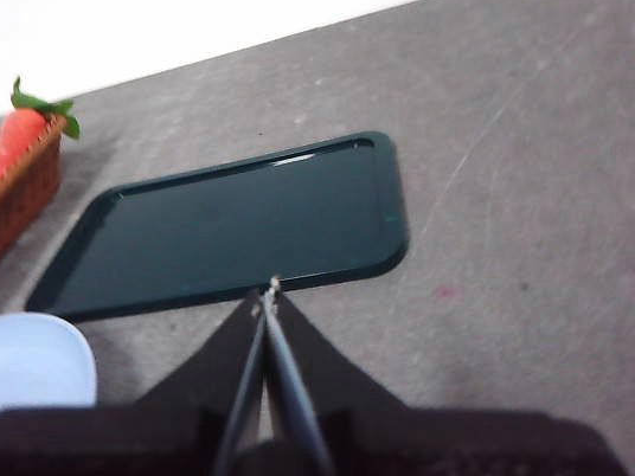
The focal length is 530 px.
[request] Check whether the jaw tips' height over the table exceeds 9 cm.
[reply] yes
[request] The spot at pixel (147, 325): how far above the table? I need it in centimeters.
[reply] roughly 0 cm
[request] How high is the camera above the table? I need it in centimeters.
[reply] roughly 21 cm
